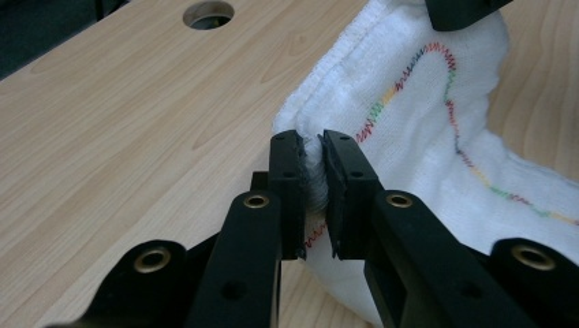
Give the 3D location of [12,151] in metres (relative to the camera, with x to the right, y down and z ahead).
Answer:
(-0.192, -0.009, 0.204)

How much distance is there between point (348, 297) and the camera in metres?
0.12

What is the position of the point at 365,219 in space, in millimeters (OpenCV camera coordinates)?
(20, 15, 80)

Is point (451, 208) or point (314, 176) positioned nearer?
point (314, 176)

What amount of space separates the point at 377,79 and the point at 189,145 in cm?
13.9

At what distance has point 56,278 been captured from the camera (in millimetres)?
159

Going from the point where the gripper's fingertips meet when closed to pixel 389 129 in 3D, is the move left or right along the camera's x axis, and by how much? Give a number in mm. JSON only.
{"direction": "right", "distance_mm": 32}

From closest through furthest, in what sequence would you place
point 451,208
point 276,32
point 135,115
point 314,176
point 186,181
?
point 314,176 < point 451,208 < point 186,181 < point 135,115 < point 276,32

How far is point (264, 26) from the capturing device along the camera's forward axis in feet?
0.89

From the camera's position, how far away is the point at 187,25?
11.17 inches

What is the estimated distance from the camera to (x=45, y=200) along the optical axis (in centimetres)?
18.3

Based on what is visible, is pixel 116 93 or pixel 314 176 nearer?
pixel 314 176

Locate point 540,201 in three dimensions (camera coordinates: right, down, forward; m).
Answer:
(0.143, 0.021, 0.168)

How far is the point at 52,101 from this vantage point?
0.748 feet

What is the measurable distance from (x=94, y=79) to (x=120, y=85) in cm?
2.5

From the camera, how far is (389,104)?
119 mm

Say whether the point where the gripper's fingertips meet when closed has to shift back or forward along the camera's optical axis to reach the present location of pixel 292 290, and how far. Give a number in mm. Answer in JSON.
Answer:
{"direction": "forward", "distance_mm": 41}

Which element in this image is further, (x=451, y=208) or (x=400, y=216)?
(x=451, y=208)

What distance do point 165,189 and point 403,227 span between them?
15.9cm

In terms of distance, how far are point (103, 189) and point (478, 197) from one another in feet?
0.74

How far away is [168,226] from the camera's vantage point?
0.17 m

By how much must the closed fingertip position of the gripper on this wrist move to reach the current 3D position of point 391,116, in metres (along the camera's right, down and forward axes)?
(0.032, -0.021, 0.010)

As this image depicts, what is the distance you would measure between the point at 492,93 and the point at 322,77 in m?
0.18

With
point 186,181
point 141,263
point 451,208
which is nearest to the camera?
point 141,263

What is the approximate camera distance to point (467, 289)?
50 millimetres

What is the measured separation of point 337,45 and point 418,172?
8.6 centimetres

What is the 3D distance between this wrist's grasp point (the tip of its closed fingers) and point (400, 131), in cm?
4.6
